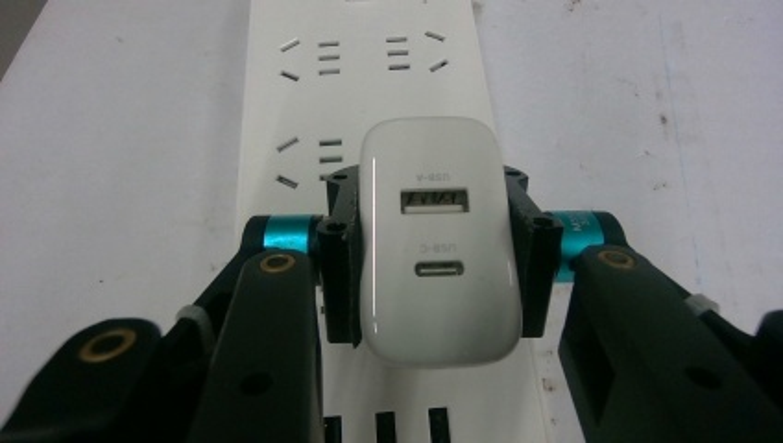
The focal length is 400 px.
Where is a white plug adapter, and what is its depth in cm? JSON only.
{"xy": [438, 305], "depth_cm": 8.7}
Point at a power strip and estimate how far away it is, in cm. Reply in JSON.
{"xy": [357, 63], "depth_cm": 14.4}
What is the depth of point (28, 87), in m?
0.180
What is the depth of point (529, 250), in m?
0.084
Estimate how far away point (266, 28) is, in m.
0.151
